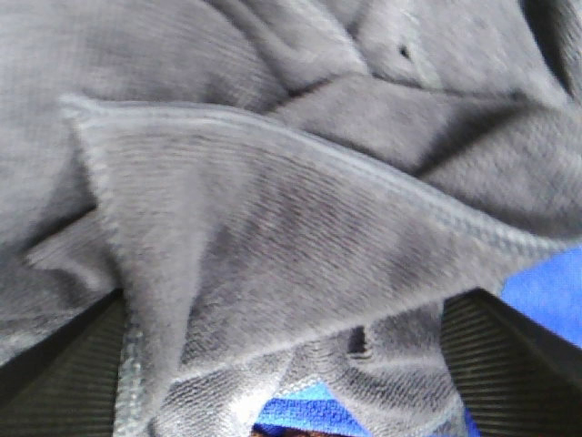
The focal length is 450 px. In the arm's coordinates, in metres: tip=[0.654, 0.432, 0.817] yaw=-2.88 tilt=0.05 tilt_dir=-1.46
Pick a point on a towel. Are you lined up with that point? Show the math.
Towel: pixel (273, 228)
Where the gripper would land: (288, 316)
Offset right in the picture ≈ -0.005 m
Offset up in the picture ≈ 0.027 m
Picture right, in the arm's axes = (cos(yaw), sin(yaw)) = (cos(-2.88), sin(-2.88)) = (-0.966, -0.259)
Picture up, in the arm's axes = (-sin(yaw), cos(yaw)) = (0.259, -0.966)
Move = offset right · picture right + offset up · picture up = -0.005 · (-0.966, -0.259) + 0.027 · (0.259, -0.966) = (0.012, -0.025) m
Target = tip + move = (0.654, 0.432) + (0.012, -0.025) = (0.666, 0.407) m
Distance to move = √(0.012² + (-0.025)²) = 0.028 m
Lined up (within 0.02 m)? 0.028 ≥ 0.02, so no
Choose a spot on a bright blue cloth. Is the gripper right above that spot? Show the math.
Bright blue cloth: pixel (546, 290)
Where the gripper would land: (288, 316)
Offset right in the picture ≈ 0.085 m
Offset up in the picture ≈ -0.005 m (measured parallel to the ground, though from here the point appears above the landing spot)
Picture right, in the arm's axes = (cos(yaw), sin(yaw)) = (cos(-2.88), sin(-2.88)) = (-0.966, -0.259)
Picture up, in the arm's axes = (-sin(yaw), cos(yaw)) = (0.259, -0.966)
Move = offset right · picture right + offset up · picture up = 0.085 · (-0.966, -0.259) + (-0.005) · (0.259, -0.966) = (-0.083, -0.017) m
Target = tip + move = (0.654, 0.432) + (-0.083, -0.017) = (0.571, 0.415) m
Distance to move = √((-0.083)² + (-0.017)²) = 0.085 m
Lined up (within 0.02 m)? 0.085 ≥ 0.02, so no
